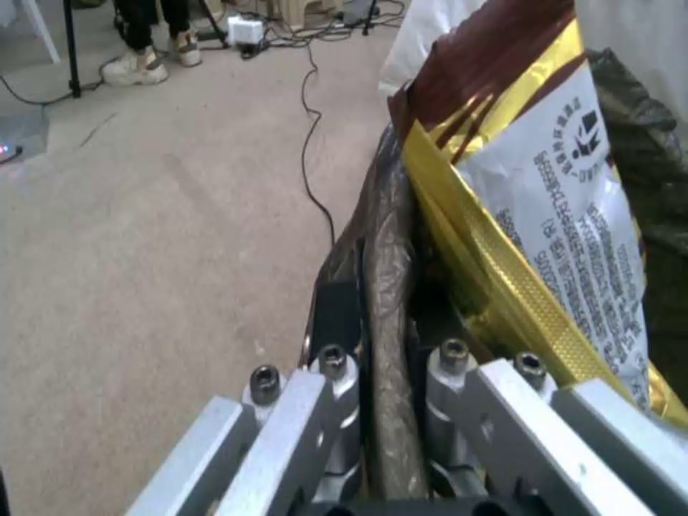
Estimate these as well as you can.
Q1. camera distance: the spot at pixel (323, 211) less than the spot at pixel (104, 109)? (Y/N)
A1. Y

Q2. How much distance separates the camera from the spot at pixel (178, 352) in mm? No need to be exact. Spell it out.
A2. Six hundred forty-four millimetres

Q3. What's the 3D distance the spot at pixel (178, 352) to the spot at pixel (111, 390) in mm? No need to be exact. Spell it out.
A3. One hundred fourteen millimetres

